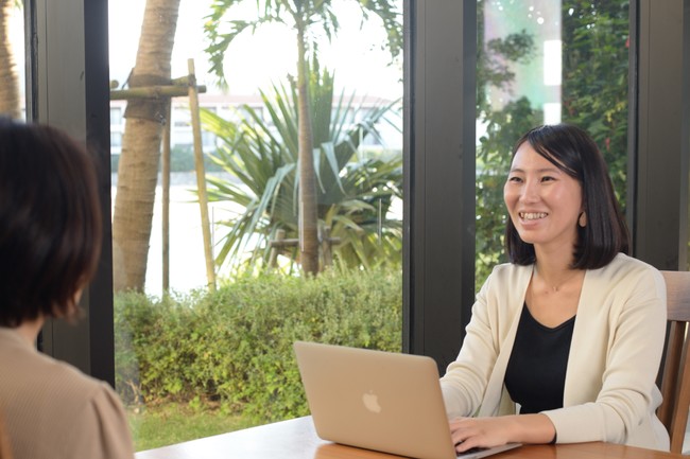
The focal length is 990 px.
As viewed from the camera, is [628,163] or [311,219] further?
[628,163]

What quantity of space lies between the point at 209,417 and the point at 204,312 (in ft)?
0.88

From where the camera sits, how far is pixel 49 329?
208cm

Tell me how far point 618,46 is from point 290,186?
1.59m

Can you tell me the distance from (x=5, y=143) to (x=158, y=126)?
1.51 metres

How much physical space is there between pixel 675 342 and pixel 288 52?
4.16 ft

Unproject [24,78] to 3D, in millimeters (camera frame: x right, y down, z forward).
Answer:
(-699, -329, 2170)

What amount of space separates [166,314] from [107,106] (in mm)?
624

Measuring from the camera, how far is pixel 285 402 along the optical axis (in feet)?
9.03

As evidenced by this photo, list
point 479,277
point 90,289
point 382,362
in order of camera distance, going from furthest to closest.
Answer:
point 479,277 → point 90,289 → point 382,362

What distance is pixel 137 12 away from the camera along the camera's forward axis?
2.39 meters

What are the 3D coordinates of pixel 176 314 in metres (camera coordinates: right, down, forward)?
(-0.43, 0.21, 2.51)

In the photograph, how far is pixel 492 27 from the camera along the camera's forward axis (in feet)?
10.3

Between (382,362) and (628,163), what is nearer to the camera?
(382,362)

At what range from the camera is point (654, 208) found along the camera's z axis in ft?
11.8

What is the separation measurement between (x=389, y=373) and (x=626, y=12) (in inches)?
98.4

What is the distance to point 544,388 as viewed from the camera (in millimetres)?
2246

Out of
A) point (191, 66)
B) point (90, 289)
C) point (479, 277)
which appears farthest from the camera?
point (479, 277)

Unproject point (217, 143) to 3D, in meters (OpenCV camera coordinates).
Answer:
(-0.33, -0.22, 2.60)

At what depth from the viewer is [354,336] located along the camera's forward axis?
2.92 metres

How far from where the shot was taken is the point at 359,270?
292 centimetres

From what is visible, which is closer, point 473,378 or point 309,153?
point 473,378

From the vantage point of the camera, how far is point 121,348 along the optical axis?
234 centimetres
